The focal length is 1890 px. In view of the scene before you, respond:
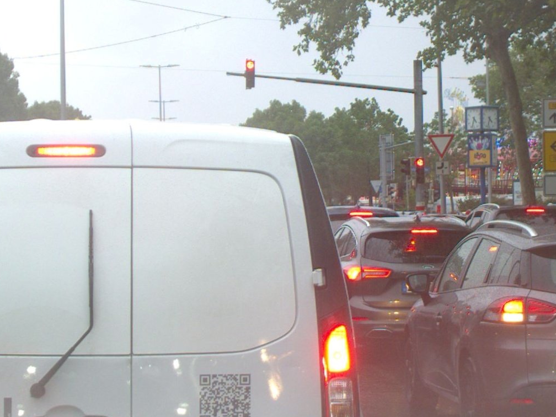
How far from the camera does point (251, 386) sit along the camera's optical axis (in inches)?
217

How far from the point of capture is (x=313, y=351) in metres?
5.52

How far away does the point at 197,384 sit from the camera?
18.0 feet

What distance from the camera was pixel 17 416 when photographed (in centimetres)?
546

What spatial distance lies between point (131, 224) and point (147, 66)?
46 centimetres

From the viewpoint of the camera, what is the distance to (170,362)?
215 inches

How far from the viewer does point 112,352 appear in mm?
5456

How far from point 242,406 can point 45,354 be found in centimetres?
59

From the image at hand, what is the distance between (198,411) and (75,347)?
1.32 ft

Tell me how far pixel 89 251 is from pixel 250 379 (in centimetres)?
60

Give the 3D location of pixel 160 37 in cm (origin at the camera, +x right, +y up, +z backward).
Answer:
(-34, 49, -547)

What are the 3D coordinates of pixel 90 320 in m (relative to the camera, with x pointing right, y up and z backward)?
(-0.55, -0.32, -5.46)

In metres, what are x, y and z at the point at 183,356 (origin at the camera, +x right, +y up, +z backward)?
(-0.27, -0.43, -5.48)

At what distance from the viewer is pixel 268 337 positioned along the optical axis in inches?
217

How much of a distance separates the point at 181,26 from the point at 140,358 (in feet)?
3.16

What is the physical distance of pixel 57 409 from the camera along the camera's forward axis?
5430 millimetres

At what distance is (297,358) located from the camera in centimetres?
554

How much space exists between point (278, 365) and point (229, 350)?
0.51ft
